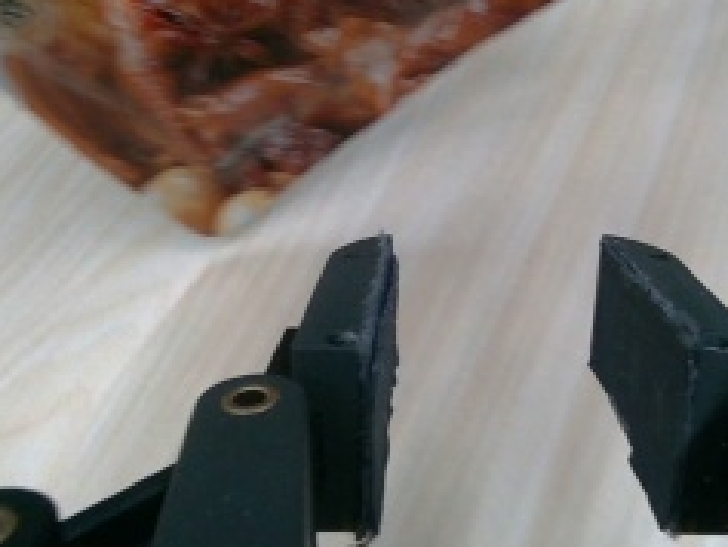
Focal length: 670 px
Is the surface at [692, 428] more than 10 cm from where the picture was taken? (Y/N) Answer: N
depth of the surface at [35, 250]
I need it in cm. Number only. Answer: 22.9
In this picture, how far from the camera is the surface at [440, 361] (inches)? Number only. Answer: 7.4
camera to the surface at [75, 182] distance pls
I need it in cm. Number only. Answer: 24.4
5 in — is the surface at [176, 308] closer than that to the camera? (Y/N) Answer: N
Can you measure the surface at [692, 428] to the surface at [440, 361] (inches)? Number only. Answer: 4.6
